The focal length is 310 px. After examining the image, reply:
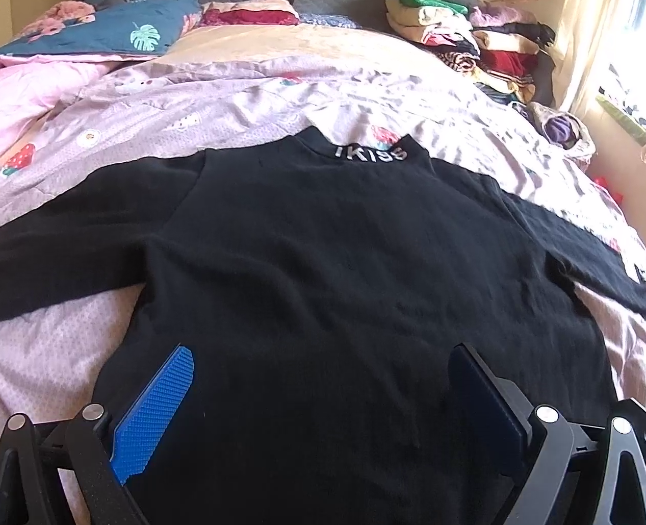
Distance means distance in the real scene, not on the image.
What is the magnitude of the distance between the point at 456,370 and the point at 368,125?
39.7 centimetres

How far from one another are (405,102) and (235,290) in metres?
0.54

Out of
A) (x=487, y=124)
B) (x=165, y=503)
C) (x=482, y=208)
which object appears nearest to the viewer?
(x=165, y=503)

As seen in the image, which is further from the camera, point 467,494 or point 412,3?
point 412,3

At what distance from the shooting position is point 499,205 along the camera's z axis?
1.086 feet

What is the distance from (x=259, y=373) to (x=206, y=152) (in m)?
0.24

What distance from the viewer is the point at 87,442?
5.1cm

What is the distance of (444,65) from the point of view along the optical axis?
1.02m

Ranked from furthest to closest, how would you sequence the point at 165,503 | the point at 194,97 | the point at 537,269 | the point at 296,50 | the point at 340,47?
the point at 340,47 → the point at 296,50 → the point at 194,97 → the point at 537,269 → the point at 165,503

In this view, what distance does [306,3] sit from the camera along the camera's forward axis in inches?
55.40

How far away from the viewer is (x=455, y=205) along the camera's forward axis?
1.043 feet

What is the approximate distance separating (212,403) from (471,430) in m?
0.16

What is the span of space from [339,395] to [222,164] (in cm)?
24.5

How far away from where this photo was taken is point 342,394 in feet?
0.55

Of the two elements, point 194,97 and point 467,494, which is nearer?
point 467,494

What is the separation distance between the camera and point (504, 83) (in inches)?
54.15

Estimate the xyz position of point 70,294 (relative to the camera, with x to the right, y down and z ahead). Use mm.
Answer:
(-196, 25, 186)

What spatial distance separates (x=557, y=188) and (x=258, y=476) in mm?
605

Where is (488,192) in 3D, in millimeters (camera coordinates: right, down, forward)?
(204, -87, 344)

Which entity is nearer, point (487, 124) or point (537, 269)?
point (537, 269)

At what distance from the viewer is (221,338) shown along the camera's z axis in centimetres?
18.4

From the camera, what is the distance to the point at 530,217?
0.34 metres

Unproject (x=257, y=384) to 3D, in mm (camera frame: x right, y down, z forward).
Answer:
(-37, 69, 166)
